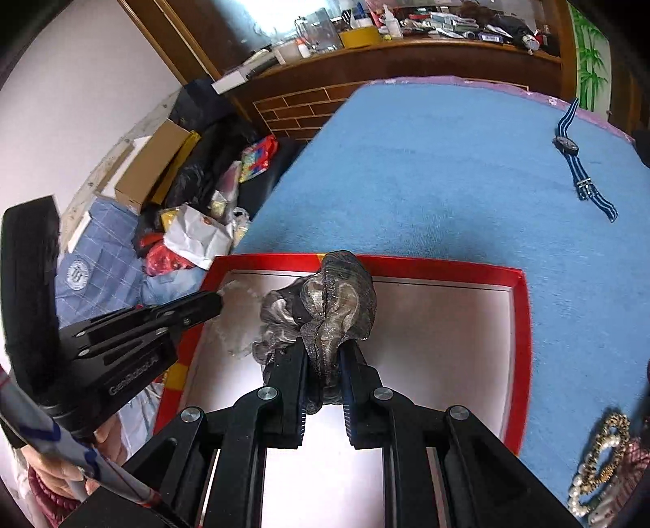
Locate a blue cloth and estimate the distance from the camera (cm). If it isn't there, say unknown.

column 427, row 171, 23.5cm

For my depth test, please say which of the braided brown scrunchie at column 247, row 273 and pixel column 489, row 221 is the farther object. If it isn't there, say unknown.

unknown

